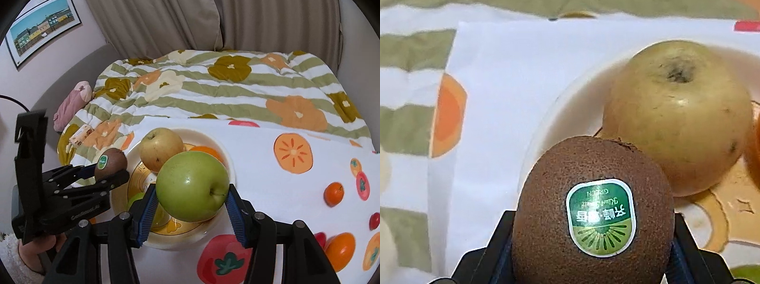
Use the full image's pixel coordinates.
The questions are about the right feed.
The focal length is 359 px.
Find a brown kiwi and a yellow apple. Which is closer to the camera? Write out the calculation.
Brown kiwi: pixel (594, 236), depth ≈ 8.6 cm
Yellow apple: pixel (678, 114), depth ≈ 13.5 cm
Depths: 8.6 < 13.5
Answer: brown kiwi
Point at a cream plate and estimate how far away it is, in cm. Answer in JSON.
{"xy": [573, 111], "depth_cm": 17.3}
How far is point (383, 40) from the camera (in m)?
0.48
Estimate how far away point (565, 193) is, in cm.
9.2
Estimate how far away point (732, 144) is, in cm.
14.1
